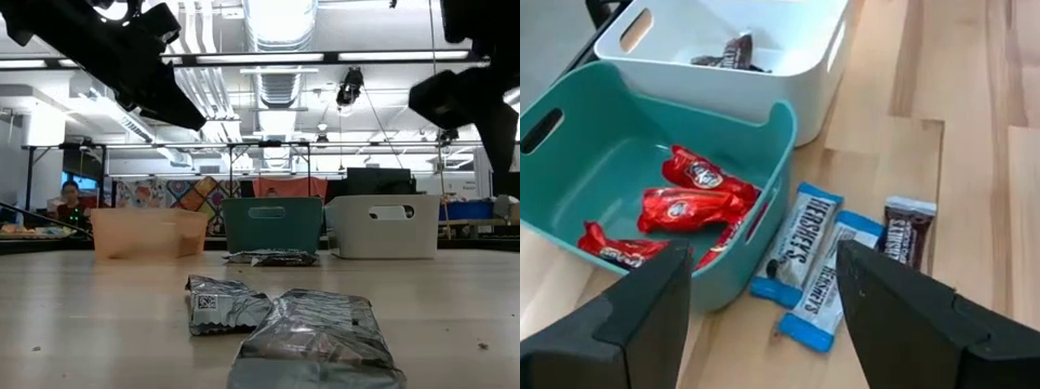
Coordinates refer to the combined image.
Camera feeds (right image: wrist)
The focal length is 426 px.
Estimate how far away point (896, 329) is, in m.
0.076
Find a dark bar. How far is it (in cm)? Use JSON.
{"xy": [909, 228], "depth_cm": 27.4}
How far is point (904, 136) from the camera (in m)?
0.333
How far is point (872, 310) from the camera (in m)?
0.085
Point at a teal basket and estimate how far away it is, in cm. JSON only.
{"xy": [540, 172], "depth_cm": 33.5}
